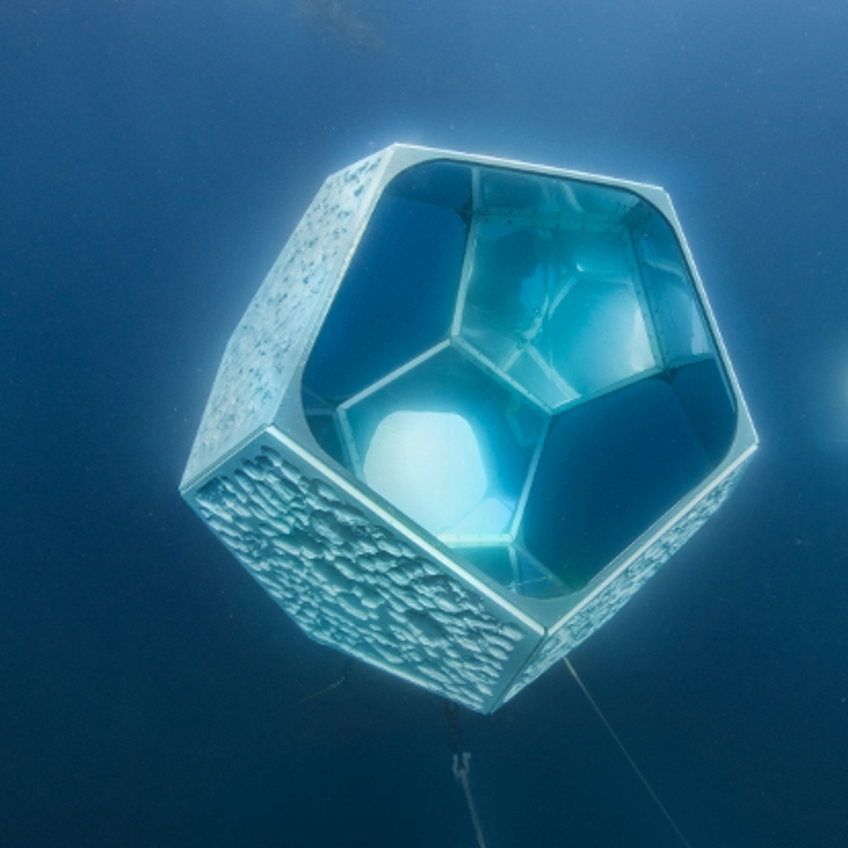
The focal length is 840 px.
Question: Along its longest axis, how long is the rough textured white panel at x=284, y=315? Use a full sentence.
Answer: The longest measurement of the rough textured white panel at x=284, y=315 is around 6.6 feet.

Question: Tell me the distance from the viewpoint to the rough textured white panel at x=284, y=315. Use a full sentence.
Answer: The rough textured white panel at x=284, y=315 appears at a camera distance of 14.2 feet.

